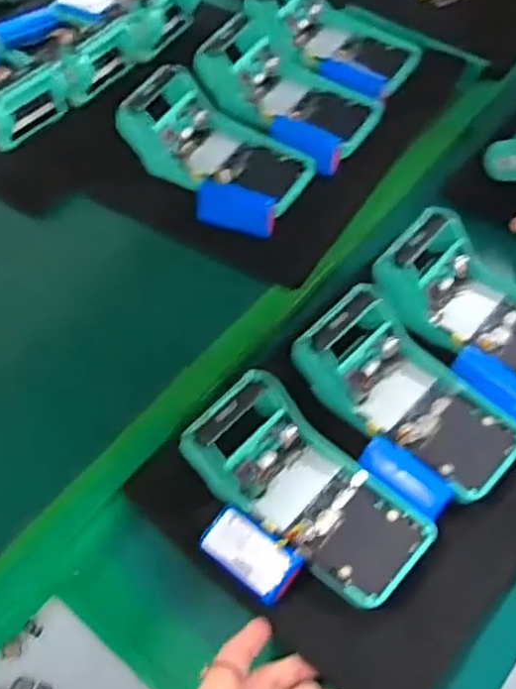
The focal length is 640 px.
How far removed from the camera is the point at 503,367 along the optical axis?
487mm

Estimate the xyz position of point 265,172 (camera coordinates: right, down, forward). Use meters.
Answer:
(0.008, -0.158, 0.627)

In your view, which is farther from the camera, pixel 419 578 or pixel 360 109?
pixel 360 109

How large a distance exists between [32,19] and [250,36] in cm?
25.1

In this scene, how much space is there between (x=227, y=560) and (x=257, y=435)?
8.8 centimetres

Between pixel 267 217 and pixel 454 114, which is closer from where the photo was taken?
pixel 267 217

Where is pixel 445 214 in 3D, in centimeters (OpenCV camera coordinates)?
(15.0, -10.1, 53.2)

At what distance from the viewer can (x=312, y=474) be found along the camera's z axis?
0.459 metres

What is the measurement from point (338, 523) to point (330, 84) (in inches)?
17.83

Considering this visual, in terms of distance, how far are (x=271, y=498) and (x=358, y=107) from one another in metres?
0.400

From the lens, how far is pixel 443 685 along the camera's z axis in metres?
0.379

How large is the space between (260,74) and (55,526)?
48.1 cm

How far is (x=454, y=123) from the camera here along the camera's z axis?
26.17 inches

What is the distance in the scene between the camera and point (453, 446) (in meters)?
0.468

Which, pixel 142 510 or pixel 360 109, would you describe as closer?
pixel 142 510

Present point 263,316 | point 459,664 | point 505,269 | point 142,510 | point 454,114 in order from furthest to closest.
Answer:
point 454,114
point 505,269
point 263,316
point 142,510
point 459,664

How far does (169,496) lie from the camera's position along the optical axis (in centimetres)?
48.4

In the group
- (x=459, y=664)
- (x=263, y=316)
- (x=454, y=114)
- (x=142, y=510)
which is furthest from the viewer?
(x=454, y=114)

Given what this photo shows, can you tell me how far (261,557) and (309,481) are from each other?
0.237 ft

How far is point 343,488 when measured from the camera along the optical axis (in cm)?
44.5

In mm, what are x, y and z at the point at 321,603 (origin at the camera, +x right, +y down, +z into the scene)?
(42, 171, 406)

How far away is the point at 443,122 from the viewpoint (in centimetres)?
66.3

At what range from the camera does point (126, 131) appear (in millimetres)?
619
